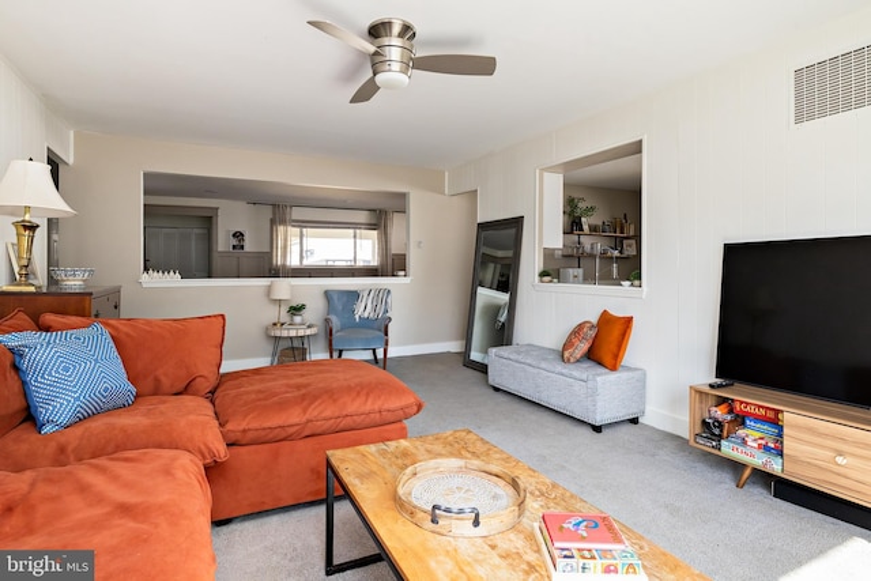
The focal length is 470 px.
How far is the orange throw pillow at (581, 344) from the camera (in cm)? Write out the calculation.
Edges: (589, 320), (566, 363)
Actual span ≈ 39.1 cm
Span in the image = sqrt((589 - 566)^2 + (363 - 320)^2) = 49 px
Depth = focal length * actual span / span in the image = 470 * 39.1 / 49 = 375.0 cm
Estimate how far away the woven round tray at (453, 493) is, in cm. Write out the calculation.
Edges: (395, 493), (526, 502)
Actual span ≈ 38.3 cm
Span in the image = sqrt((526 - 395)^2 + (502 - 493)^2) = 131 px
Depth = focal length * actual span / span in the image = 470 * 38.3 / 131 = 137.4 cm
